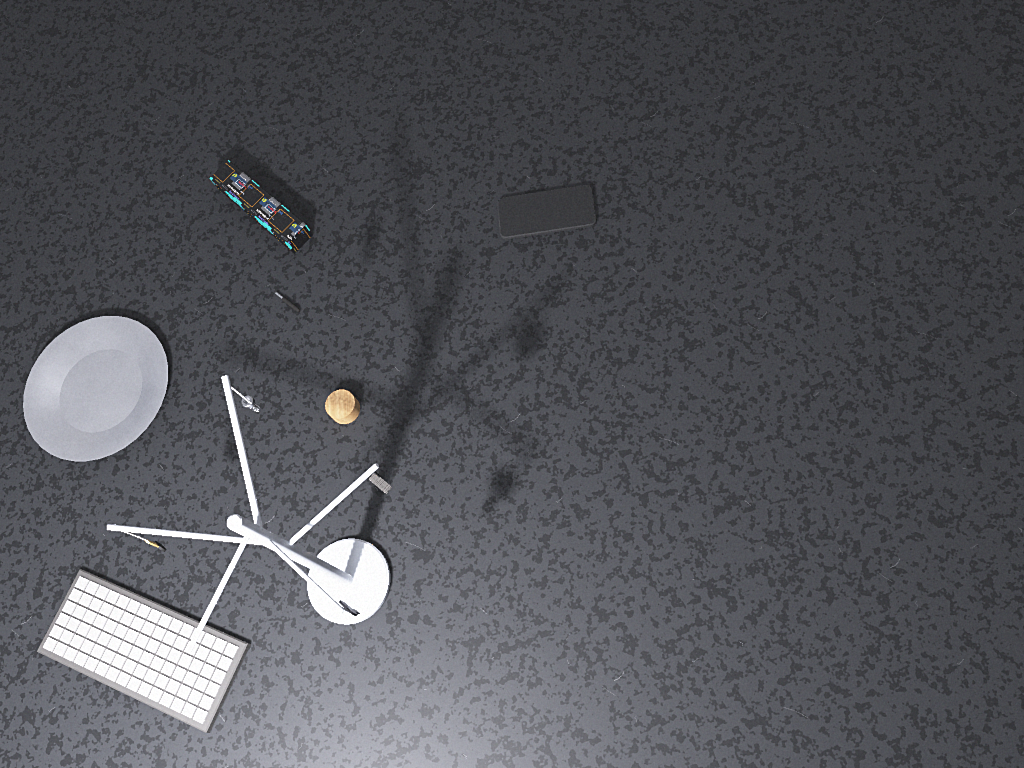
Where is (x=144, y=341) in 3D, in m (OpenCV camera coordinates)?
(-0.597, -0.069, 1.609)

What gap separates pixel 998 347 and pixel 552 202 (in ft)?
2.271

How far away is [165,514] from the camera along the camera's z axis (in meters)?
1.514

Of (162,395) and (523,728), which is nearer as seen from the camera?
(523,728)

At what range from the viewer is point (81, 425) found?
1.586 meters

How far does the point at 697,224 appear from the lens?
154.0cm

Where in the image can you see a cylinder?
[342,406]

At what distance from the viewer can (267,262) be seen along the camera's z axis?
164.2 centimetres

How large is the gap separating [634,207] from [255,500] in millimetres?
773

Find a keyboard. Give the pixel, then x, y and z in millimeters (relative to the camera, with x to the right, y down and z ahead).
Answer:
[144,650], at (-531, 385, 1430)

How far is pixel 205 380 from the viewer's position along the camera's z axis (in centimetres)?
158.3

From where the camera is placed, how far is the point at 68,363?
162.8cm

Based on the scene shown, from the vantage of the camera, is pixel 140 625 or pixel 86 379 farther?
pixel 86 379

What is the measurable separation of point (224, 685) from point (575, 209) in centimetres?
88.4

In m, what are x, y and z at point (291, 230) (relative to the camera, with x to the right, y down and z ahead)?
(-0.359, -0.250, 1.611)

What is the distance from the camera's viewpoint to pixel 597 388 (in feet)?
4.833

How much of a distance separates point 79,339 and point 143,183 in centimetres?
30.6

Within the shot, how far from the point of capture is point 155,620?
1440 millimetres

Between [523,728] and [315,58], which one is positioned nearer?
[523,728]
